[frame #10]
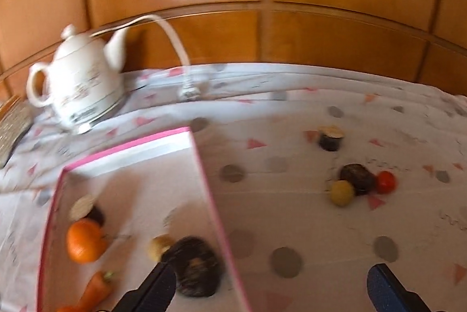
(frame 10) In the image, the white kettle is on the left.
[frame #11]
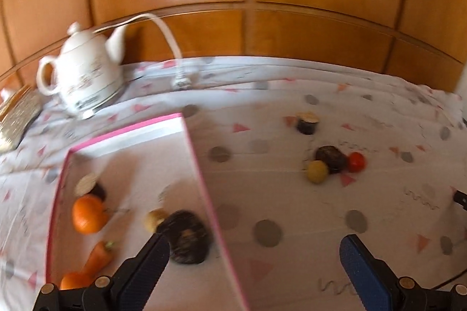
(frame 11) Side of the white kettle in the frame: left.
